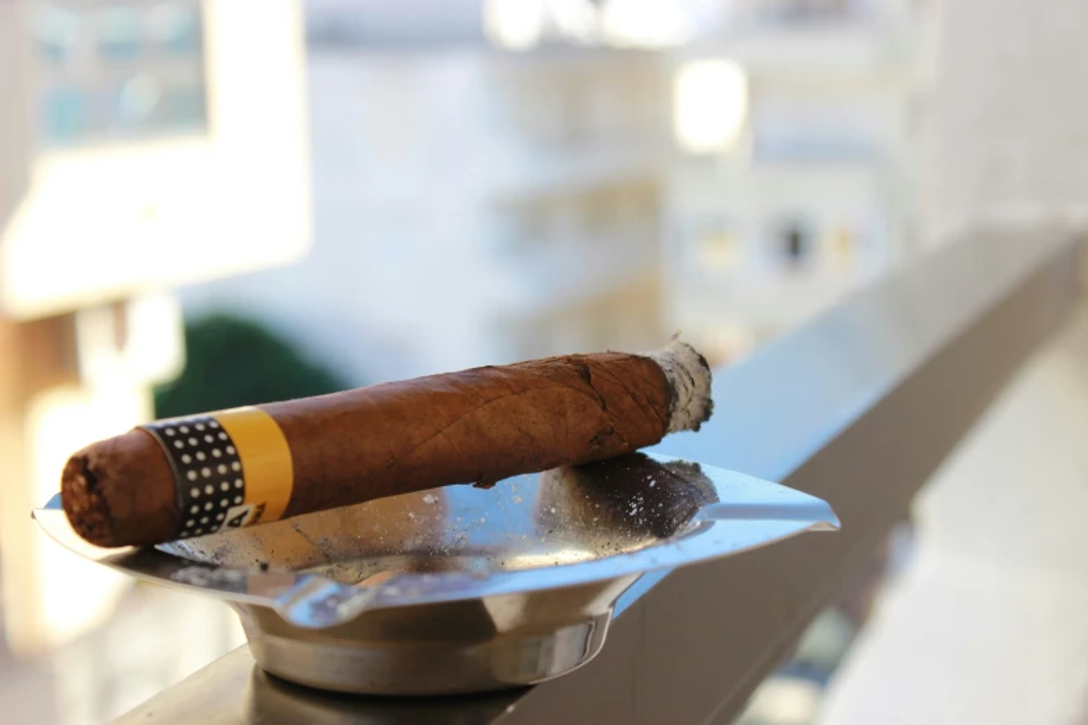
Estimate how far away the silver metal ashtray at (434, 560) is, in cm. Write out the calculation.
Edge pixels: (105, 566), (833, 510)
Physical size ≈ 16.3 cm
Apparent size = √((833 - 105)² + (566 - 510)²) = 730 px
Focal length ≈ 1280 px
Depth = focal length · physical size / apparent size = 1280 · 16.3 / 730 = 28.6 cm
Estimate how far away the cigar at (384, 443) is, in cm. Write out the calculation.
Edge pixels: (61, 500), (712, 381)
Physical size ≈ 14.7 cm
Apparent size = √((712 - 61)² + (500 - 381)²) = 662 px
Depth = focal length · physical size / apparent size = 1280 · 14.7 / 662 = 28.4 cm
